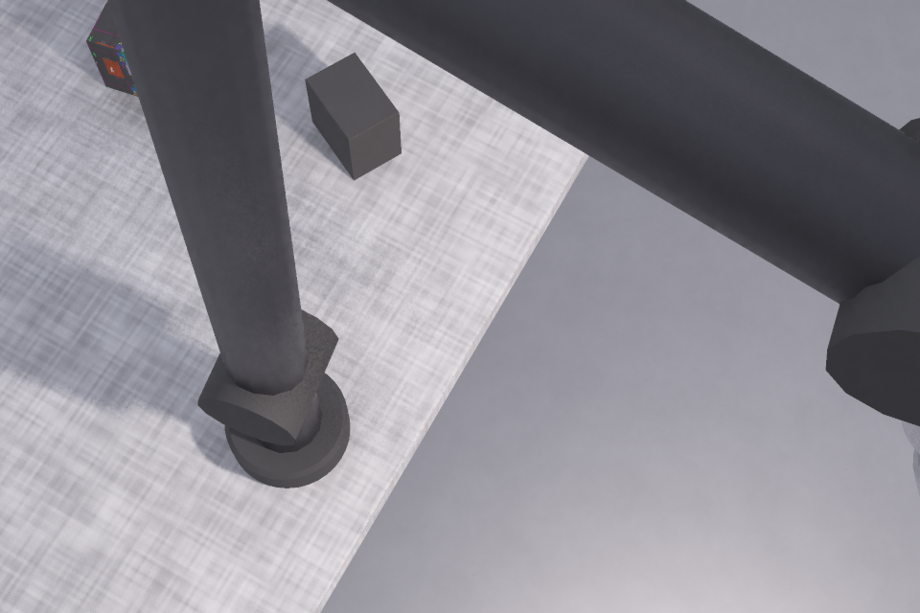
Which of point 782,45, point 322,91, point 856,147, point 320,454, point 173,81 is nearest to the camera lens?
point 856,147

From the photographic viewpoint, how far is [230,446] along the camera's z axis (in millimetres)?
1069

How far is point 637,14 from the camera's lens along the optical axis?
1.337ft

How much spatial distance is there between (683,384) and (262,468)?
930mm

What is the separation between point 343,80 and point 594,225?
861mm

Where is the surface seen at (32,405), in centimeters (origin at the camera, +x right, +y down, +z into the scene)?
(-35.6, 8.2, 111.3)

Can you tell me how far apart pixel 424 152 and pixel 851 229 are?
816mm

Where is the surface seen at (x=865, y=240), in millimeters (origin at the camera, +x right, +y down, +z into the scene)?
(126, -20, 416)

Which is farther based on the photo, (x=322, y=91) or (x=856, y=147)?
(x=322, y=91)

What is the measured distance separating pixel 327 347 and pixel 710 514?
38.07 inches

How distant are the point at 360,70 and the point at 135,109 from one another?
222 millimetres

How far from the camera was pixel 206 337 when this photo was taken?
1.138m

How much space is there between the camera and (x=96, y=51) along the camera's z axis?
1.170 meters

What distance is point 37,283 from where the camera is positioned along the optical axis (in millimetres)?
1155

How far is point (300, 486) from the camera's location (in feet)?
3.556

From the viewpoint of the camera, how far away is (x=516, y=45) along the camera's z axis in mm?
408

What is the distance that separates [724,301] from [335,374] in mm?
924

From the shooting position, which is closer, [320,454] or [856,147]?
[856,147]

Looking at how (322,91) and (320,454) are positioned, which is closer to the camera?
(320,454)

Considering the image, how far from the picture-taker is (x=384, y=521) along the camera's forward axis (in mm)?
1785

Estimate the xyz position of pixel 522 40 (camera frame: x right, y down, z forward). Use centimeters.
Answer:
(1.9, -8.1, 40.6)

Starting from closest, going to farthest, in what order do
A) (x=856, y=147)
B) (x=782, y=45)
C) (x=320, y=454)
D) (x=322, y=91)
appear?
1. (x=856, y=147)
2. (x=320, y=454)
3. (x=322, y=91)
4. (x=782, y=45)

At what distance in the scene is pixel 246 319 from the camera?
2.591 ft
